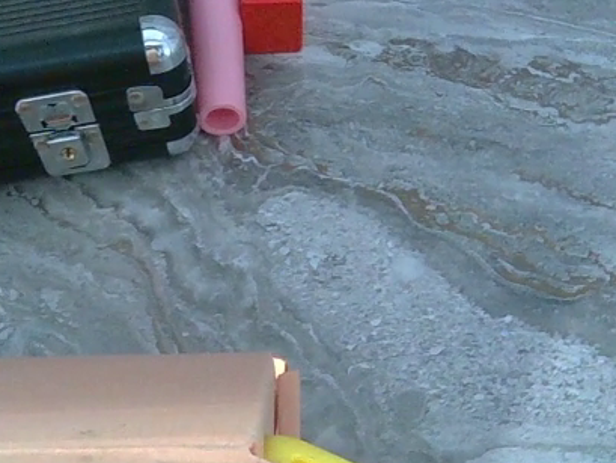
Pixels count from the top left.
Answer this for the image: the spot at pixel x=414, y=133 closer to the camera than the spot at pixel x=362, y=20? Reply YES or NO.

YES

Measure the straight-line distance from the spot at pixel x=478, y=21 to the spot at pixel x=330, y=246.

approximately 16.8 cm

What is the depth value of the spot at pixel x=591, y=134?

approximately 27.4 cm

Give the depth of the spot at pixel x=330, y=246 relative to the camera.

approximately 23.5 cm

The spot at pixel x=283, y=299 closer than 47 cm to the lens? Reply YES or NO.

YES

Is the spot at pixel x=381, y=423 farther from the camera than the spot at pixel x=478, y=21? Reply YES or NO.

NO

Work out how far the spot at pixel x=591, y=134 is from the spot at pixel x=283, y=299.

approximately 16.0 cm

